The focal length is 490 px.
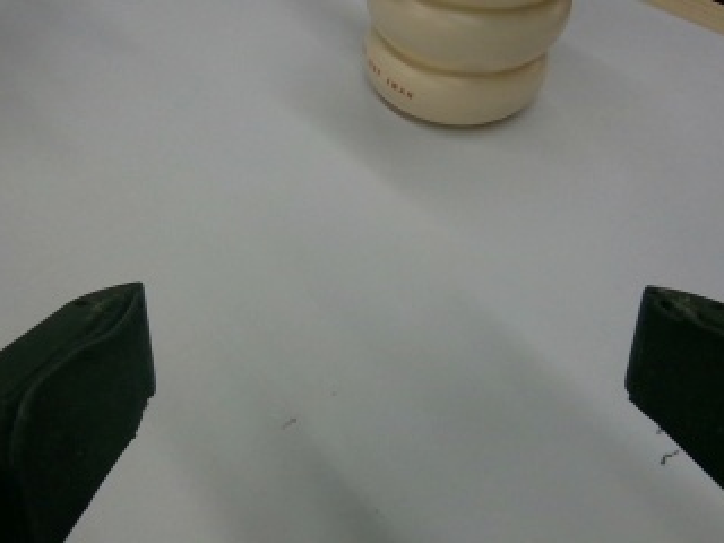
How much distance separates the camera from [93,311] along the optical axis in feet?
0.242

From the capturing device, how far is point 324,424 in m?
0.178

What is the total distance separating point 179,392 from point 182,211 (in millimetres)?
90

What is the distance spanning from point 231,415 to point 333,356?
44 mm

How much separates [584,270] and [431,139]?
0.342 feet

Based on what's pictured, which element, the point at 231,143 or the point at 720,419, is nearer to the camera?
the point at 720,419

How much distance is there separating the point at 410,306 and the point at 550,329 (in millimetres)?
58

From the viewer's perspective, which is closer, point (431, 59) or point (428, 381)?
point (428, 381)

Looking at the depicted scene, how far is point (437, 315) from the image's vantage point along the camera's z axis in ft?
0.673

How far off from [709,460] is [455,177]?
191 millimetres

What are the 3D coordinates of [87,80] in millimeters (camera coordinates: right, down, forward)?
(-162, -113, 283)

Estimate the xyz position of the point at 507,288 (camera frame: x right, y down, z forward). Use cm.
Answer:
(6.3, 0.7, 21.4)

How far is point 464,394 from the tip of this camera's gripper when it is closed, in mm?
91

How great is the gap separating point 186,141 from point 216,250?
0.250 ft

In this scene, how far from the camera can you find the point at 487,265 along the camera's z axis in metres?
0.221

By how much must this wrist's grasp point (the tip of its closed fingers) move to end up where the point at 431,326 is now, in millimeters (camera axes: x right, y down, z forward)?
(23, 16, 90)

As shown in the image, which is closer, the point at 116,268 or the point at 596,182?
the point at 116,268

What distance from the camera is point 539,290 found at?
215mm

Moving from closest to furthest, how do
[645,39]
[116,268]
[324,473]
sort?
[324,473]
[116,268]
[645,39]

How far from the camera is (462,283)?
21.5cm

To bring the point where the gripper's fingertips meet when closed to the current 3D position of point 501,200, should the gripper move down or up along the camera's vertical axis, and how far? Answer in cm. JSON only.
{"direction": "up", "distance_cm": 4.1}

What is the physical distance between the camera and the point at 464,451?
175 millimetres

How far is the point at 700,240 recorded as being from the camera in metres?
0.235

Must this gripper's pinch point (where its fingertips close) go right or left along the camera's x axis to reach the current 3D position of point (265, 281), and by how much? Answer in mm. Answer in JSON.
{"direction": "left", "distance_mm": 47}

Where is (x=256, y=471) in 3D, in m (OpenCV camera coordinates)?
(-0.036, 0.069, 0.168)

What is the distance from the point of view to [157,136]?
0.846ft

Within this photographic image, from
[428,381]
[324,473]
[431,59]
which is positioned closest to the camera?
[324,473]
